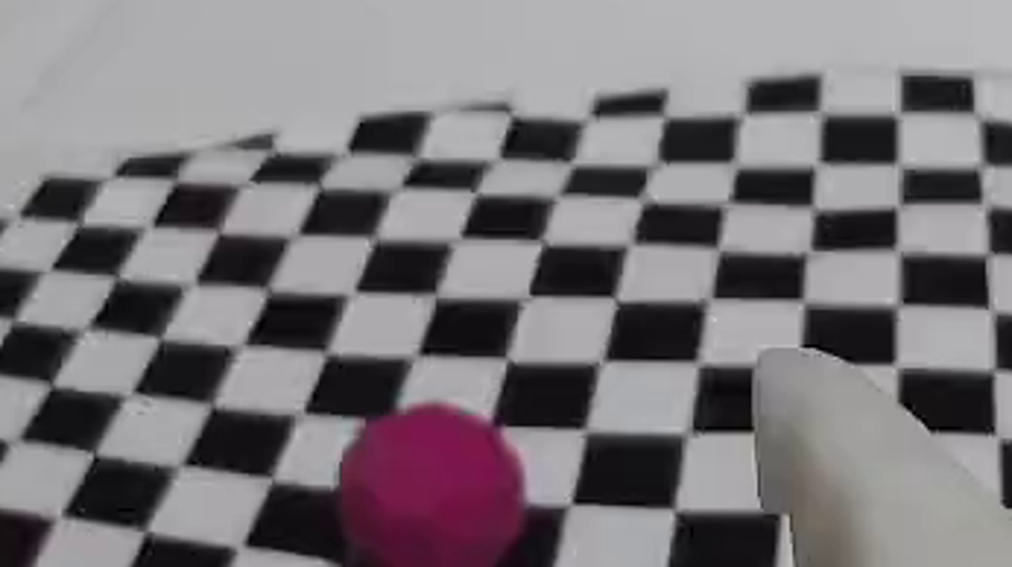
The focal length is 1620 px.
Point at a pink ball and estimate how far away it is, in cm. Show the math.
Pixel: (431, 483)
Edge pixels: (344, 467), (519, 526)
Apparent size = √((519 − 344)² + (526 − 467)²) = 185 px
True size ≈ 3.2 cm
Depth = focal length × true size / apparent size = 1620 × 3.2 / 185 = 28.0 cm
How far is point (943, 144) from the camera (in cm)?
39.1
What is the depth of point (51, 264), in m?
0.373
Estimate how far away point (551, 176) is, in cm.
39.1
